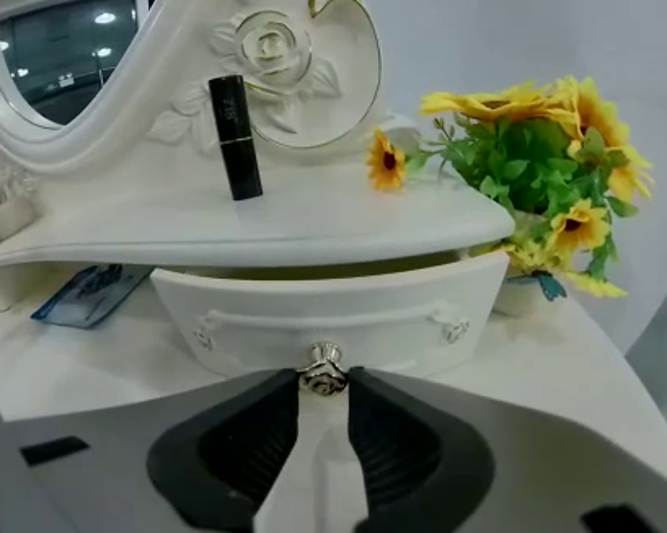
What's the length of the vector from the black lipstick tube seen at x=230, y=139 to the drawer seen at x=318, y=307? 10.7 centimetres.
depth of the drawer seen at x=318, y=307 10.5 centimetres.
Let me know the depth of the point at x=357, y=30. 13.8 centimetres.
